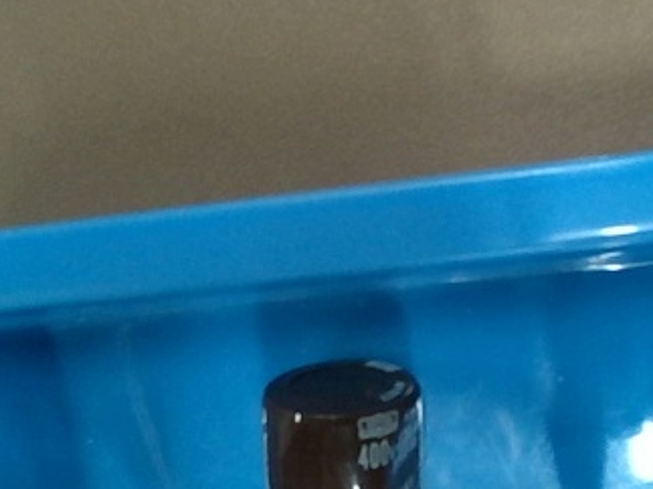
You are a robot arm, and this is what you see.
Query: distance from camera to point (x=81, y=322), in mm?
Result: Point (x=81, y=322) appears at a camera distance of 172 millimeters.
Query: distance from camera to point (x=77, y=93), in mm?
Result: Point (x=77, y=93) appears at a camera distance of 166 millimeters.
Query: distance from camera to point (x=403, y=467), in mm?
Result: Point (x=403, y=467) appears at a camera distance of 138 millimeters.
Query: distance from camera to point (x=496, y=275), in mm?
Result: Point (x=496, y=275) appears at a camera distance of 152 millimeters.
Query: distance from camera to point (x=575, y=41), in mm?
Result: Point (x=575, y=41) appears at a camera distance of 144 millimeters.
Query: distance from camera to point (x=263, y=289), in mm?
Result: Point (x=263, y=289) appears at a camera distance of 136 millimeters.
